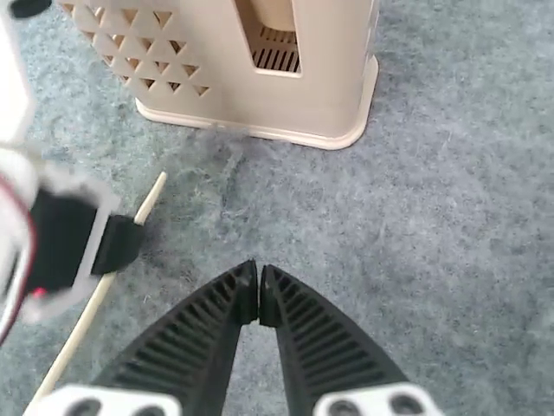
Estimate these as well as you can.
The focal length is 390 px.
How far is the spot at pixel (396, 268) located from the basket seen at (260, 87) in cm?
10.5
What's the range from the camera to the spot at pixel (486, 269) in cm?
17.9
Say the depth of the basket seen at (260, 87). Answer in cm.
17.9
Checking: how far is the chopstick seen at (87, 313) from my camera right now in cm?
19.7
